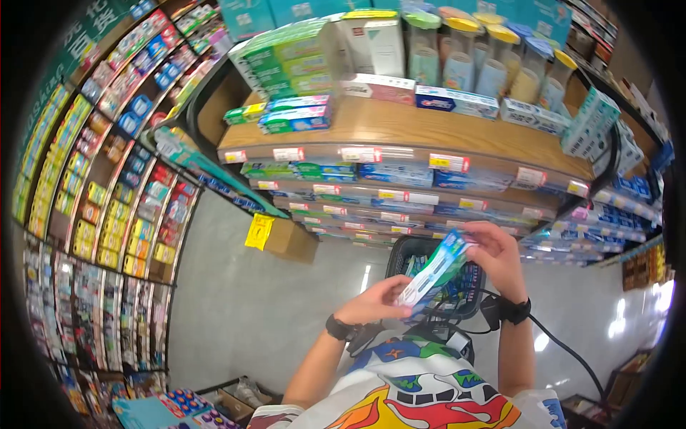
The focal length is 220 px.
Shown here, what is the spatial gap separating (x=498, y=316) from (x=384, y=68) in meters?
0.60

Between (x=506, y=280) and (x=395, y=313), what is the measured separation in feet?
0.66

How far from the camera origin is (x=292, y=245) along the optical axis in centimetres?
131.1

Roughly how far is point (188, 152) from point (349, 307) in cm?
80.5

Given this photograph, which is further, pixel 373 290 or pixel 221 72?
pixel 221 72

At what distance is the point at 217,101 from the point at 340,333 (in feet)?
2.98

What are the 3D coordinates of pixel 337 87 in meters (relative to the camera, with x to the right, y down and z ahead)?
(-0.026, -0.350, 0.524)

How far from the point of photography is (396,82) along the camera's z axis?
0.46m

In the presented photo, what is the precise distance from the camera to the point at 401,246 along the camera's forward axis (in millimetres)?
1071

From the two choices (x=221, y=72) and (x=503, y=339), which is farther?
(x=221, y=72)

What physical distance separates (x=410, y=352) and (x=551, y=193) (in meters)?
0.66

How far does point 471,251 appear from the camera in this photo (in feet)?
0.96

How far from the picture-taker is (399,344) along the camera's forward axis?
428 mm

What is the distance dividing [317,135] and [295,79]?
16.6 centimetres

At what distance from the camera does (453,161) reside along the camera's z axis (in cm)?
44.0

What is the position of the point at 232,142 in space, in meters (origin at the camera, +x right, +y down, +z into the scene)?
(-0.365, -0.232, 0.600)

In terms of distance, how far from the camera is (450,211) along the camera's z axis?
0.74 metres

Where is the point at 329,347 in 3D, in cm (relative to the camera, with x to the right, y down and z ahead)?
(-3.4, 25.7, 37.5)

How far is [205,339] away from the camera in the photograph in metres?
1.61

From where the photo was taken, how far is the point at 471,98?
16.25 inches
